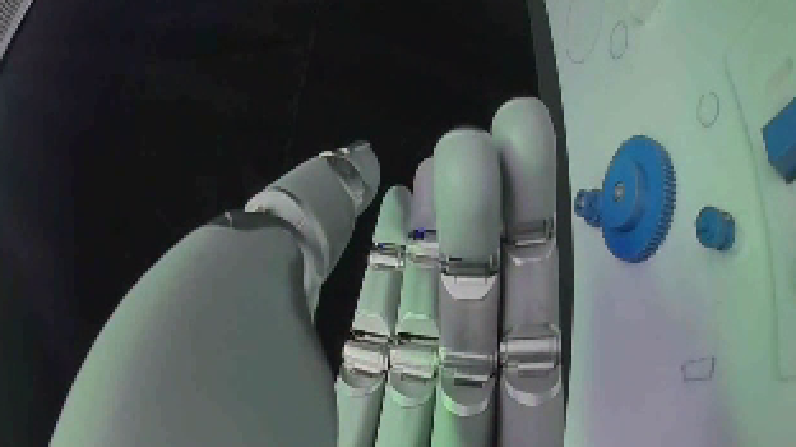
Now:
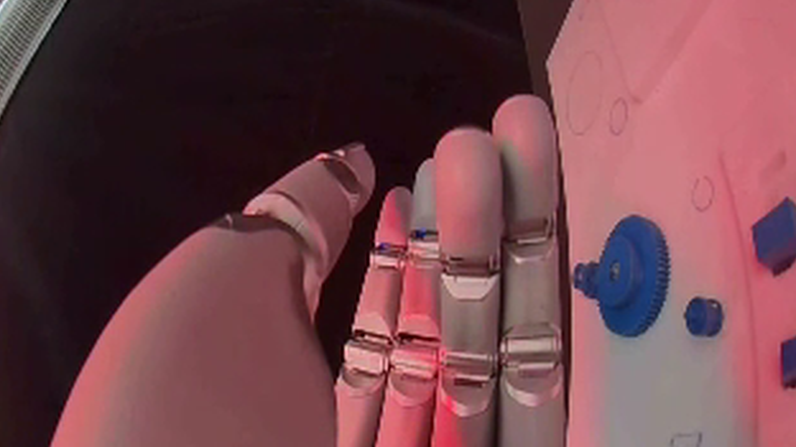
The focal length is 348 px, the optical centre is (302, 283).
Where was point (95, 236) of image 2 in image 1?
[88, 197]
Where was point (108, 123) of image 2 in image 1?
[97, 84]
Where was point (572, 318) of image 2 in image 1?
[575, 249]
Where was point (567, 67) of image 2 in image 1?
out of view
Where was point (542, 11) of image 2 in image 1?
out of view
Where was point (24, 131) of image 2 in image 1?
[13, 101]
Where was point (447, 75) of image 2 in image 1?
[443, 18]
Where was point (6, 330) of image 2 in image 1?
[3, 301]
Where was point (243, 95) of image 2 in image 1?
[234, 45]
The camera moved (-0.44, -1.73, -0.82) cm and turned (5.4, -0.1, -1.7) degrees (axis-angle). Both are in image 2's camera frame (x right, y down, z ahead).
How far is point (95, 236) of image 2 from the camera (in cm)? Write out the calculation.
Match in image 1: (88, 197)
Lens distortion: too large to triangulate
Depth by eye ≈ 69.9 cm
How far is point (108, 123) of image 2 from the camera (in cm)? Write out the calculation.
Match in image 1: (97, 84)
Lens distortion: too large to triangulate
Depth by eye ≈ 77.9 cm
